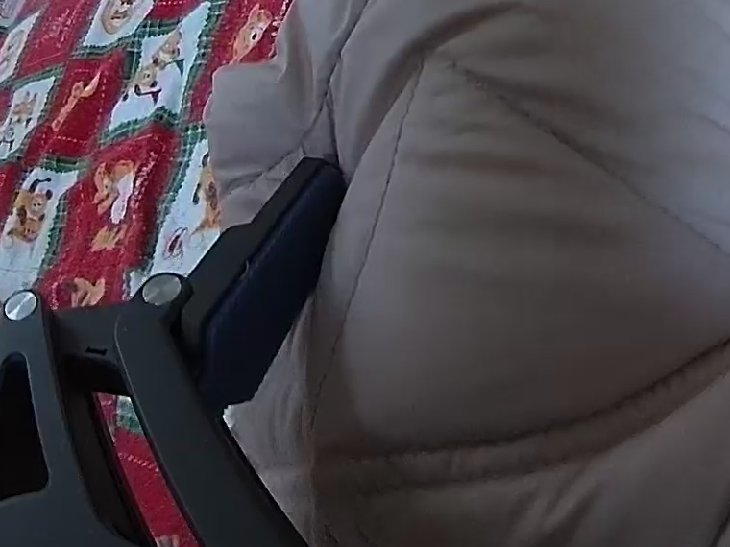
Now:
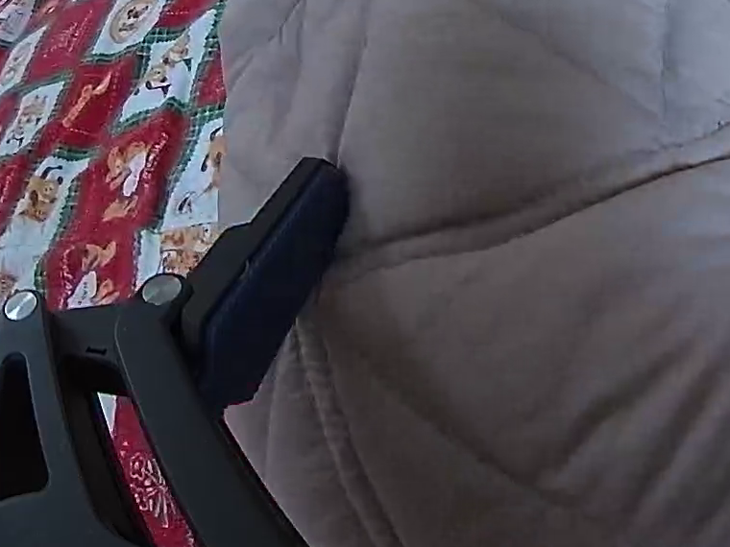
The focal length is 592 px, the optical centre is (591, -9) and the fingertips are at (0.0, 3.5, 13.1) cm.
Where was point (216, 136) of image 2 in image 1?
[208, 162]
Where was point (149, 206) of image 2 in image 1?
[137, 243]
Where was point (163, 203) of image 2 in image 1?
[153, 240]
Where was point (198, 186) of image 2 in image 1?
[189, 223]
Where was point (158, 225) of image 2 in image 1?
[148, 265]
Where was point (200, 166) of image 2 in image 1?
[191, 197]
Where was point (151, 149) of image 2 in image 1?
[138, 171]
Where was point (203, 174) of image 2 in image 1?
[194, 208]
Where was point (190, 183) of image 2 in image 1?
[181, 218]
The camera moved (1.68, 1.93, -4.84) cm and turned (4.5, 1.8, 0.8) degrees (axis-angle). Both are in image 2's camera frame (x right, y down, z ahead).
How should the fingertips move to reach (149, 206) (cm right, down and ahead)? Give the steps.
In image 1: (137, 243)
Lens distortion: too large to triangulate
Depth ≈ 21.5 cm
Right of the camera ≈ -21.7 cm
Down from the camera ≈ 10.6 cm
From the fingertips = (right, down, depth) - fingertips = (-21.7, 10.6, 21.5) - (0.0, 3.5, 13.1) = (-21.7, 7.1, 8.4) cm
Between the fingers? no
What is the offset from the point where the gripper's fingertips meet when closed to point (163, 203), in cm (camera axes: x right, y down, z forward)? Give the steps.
In image 1: (153, 240)
Lens distortion: too large to triangulate
Depth ≈ 21.5 cm
Right of the camera ≈ -20.5 cm
Down from the camera ≈ 10.2 cm
From the fingertips = (right, down, depth) - fingertips = (-20.5, 10.2, 21.5) - (0.0, 3.5, 13.1) = (-20.5, 6.7, 8.4) cm
Between the fingers? no
